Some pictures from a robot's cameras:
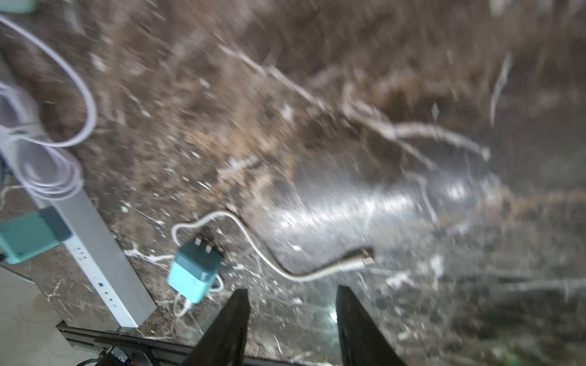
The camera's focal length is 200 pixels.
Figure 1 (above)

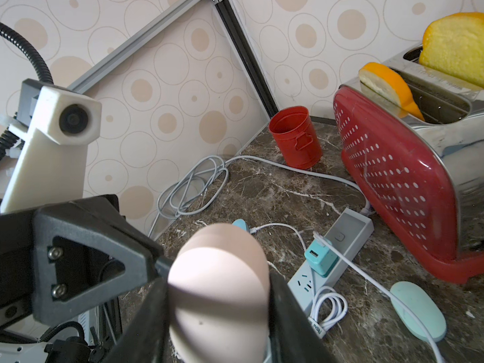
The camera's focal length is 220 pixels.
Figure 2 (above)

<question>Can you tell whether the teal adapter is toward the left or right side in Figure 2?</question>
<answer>right</answer>
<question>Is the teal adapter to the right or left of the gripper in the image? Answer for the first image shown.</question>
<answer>left</answer>
